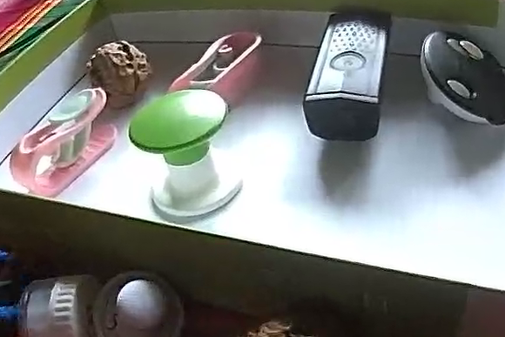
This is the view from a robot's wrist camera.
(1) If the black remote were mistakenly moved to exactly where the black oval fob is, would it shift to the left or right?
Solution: right
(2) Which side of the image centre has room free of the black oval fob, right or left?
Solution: left
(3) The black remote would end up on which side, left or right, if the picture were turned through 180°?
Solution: left
